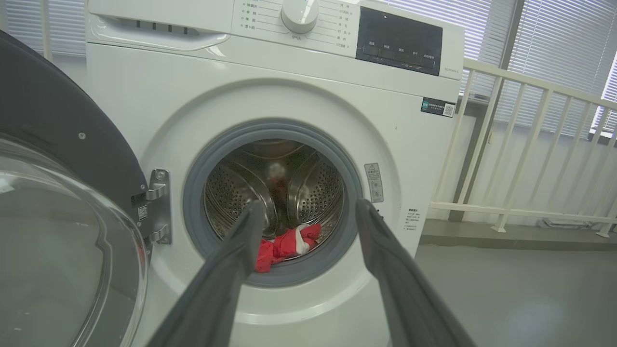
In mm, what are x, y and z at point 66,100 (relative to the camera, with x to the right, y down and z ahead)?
(-245, -87, 225)

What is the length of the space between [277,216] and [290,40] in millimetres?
581

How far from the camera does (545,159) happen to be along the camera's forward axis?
154.9 cm

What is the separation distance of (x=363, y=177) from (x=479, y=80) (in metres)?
1.473

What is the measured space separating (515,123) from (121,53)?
6.465 ft

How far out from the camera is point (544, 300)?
1.043 meters

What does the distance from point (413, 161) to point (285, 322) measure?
0.420 m

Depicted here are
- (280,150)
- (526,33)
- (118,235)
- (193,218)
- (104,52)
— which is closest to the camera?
(118,235)

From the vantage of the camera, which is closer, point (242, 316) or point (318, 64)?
point (318, 64)

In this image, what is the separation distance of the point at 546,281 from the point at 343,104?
158.6 cm

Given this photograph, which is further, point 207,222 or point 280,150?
point 280,150

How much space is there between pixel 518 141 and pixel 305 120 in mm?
1816

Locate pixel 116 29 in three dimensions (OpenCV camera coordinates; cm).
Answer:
(-27.4, -22.4, 31.9)

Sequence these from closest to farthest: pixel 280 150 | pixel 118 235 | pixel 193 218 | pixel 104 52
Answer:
pixel 118 235 → pixel 104 52 → pixel 193 218 → pixel 280 150

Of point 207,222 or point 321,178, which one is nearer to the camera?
point 207,222

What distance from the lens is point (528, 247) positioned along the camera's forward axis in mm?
1528

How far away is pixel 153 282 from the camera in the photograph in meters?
0.425

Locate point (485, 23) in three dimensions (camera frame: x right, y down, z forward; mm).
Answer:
(1001, -928, 1276)

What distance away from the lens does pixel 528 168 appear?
1571 millimetres

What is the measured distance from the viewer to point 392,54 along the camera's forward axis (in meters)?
0.378

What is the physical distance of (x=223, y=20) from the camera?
0.334 meters

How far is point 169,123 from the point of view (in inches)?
14.28

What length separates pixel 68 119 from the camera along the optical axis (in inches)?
9.00
